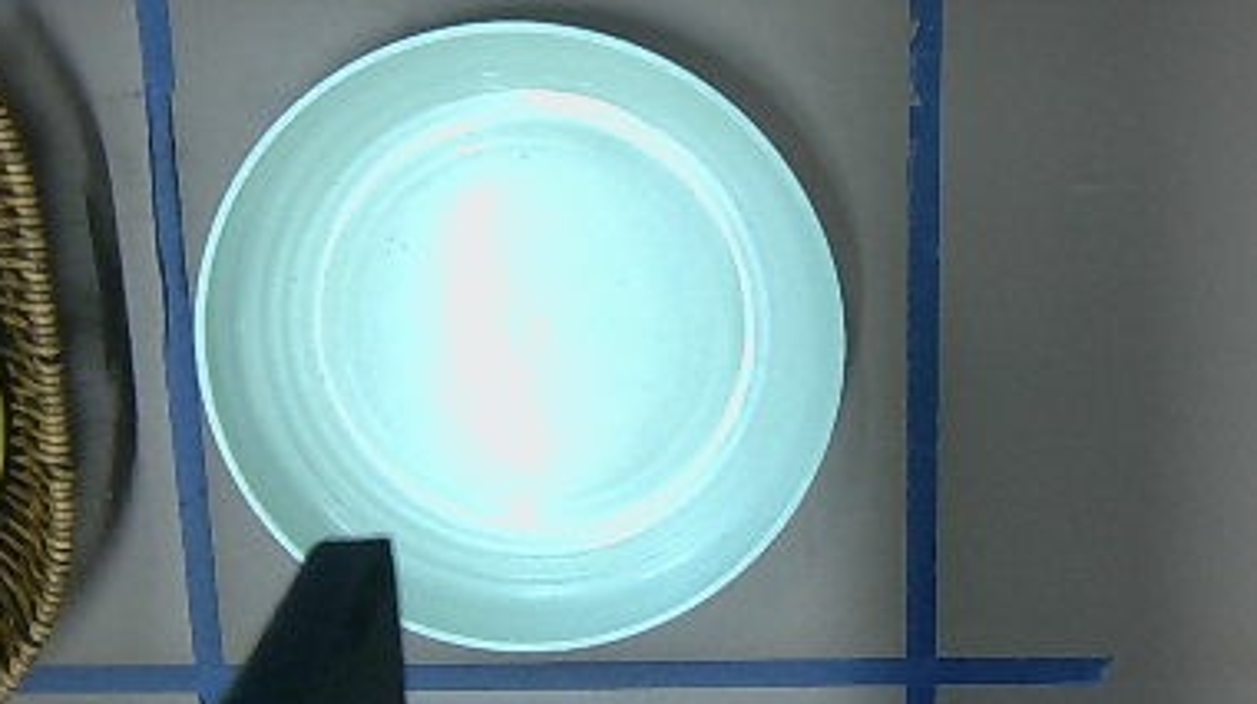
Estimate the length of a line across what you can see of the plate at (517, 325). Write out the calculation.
Physical span ≈ 19.8 cm
Edges: (246, 159), (798, 505)
Apparent span = √((798 − 246)² + (505 − 159)²) = 651 px
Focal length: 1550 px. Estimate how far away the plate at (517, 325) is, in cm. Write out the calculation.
Depth = focal length × physical span / apparent span = 1550 × 19.8 / 651 = 47.1 cm
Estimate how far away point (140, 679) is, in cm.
52.0
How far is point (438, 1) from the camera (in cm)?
47.3
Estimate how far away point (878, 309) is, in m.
0.490
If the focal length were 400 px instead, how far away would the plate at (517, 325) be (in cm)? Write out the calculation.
Depth = focal length × physical span / apparent span = 400 × 19.8 / 651 = 12.2 cm
